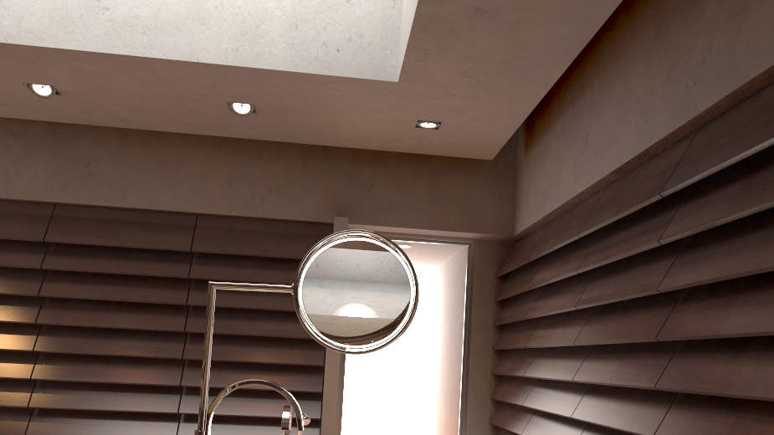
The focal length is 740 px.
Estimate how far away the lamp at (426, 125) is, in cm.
466.6
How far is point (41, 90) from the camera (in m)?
4.318
